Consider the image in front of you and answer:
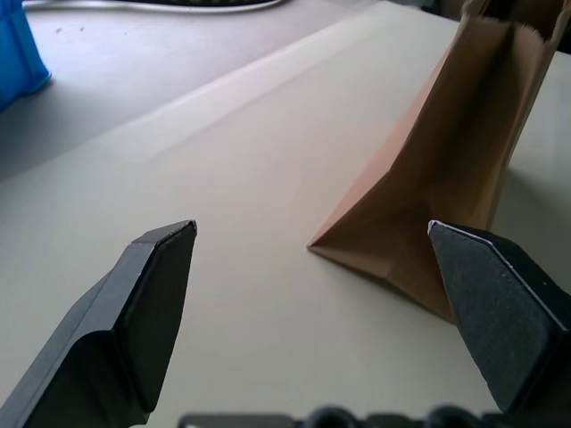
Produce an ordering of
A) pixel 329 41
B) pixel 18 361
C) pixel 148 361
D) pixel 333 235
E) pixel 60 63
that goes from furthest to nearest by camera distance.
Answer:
pixel 329 41
pixel 60 63
pixel 333 235
pixel 18 361
pixel 148 361

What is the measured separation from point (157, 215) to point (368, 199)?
0.404ft

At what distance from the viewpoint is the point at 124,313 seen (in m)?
0.062

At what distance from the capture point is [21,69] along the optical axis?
266 mm

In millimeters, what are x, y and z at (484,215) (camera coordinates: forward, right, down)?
(179, 101, -1)

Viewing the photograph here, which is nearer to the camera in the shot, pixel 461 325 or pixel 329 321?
pixel 461 325

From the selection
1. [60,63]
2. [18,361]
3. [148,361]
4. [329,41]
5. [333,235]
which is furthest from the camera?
[329,41]

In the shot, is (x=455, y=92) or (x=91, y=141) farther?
(x=91, y=141)

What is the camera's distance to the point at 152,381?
7.0cm

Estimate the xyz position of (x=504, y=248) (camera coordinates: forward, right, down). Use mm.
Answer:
(76, 48, 7)

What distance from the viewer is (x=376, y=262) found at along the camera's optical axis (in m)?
0.197

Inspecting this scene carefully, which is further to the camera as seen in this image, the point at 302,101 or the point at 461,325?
the point at 302,101

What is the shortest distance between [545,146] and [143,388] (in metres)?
0.367

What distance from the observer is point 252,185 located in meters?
0.238

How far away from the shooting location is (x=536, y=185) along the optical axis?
0.875 ft

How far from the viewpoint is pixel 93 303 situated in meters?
0.063

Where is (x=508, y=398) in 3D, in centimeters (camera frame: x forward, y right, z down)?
(6.9, 4.4, 3.6)

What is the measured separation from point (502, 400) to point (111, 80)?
0.340m

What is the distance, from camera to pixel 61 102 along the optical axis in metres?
0.274

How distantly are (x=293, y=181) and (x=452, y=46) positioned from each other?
0.126 m

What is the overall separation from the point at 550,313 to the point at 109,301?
3.06 inches

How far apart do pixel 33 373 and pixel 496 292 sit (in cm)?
8.7

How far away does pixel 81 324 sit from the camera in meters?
0.060
